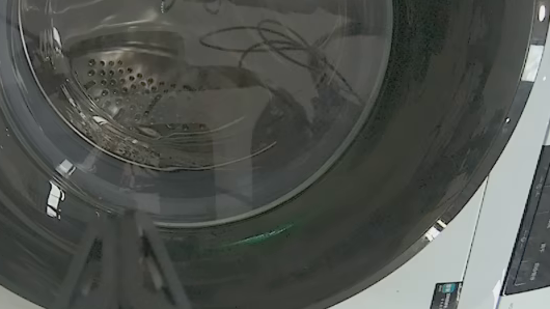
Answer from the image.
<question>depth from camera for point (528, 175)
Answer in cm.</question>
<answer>The depth is 43 cm.</answer>
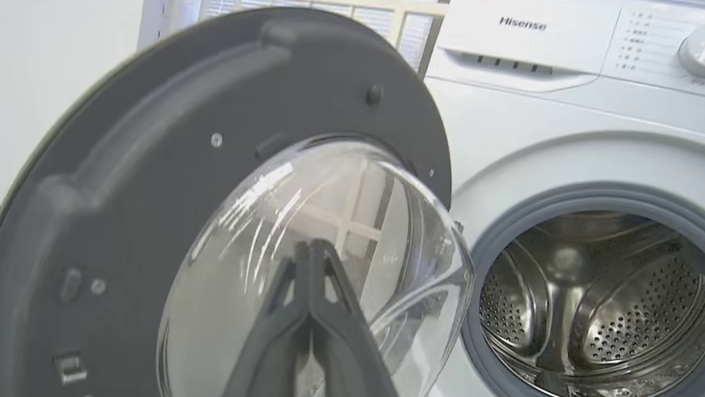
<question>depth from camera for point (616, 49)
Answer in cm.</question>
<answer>The depth is 46 cm.</answer>
